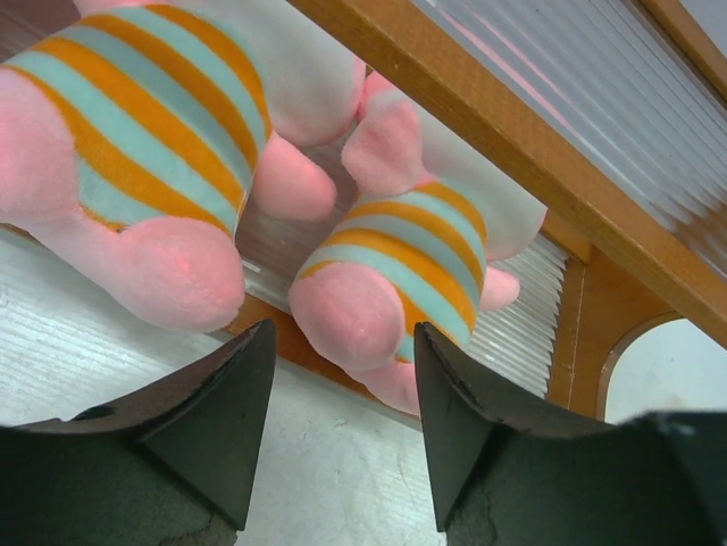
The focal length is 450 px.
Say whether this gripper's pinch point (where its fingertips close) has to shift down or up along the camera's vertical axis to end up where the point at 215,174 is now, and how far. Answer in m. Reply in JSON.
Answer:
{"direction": "up", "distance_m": 0.051}

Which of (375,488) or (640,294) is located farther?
(640,294)

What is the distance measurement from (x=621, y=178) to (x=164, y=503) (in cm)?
15.4

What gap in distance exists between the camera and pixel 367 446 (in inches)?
9.58

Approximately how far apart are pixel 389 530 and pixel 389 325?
0.146 m

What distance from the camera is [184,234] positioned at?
130mm

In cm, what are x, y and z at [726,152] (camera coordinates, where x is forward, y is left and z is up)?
(19.7, -16.3, 5.6)

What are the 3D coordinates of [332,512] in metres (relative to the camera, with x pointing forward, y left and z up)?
(0.225, 0.015, -0.119)

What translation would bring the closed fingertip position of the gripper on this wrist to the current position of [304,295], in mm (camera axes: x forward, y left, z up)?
(8, 15, 11)

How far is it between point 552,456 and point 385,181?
14.4 cm

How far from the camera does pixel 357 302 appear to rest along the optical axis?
147mm

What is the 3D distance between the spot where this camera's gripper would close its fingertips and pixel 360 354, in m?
0.010

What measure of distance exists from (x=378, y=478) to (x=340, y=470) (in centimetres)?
2.4

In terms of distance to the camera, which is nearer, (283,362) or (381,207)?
(381,207)

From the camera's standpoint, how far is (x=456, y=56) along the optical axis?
0.349ft

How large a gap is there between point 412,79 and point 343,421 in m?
0.186

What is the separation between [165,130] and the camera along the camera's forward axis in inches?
5.21

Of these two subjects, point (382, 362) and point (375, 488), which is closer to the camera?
point (382, 362)

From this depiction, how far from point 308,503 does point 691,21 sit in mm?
282

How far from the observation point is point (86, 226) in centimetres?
12.7

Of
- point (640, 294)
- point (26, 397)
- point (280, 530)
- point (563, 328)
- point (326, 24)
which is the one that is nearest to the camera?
point (326, 24)

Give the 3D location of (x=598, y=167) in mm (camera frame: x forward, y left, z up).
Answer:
(131, -70, 33)

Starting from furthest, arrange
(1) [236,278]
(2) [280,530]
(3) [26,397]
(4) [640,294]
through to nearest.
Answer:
1. (4) [640,294]
2. (2) [280,530]
3. (3) [26,397]
4. (1) [236,278]

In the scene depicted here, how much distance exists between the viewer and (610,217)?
12.4 cm

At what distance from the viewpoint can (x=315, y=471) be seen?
226 millimetres

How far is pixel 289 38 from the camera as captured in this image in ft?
0.516

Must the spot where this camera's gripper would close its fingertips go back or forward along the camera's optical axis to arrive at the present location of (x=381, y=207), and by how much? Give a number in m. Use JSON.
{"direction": "forward", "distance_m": 0.027}
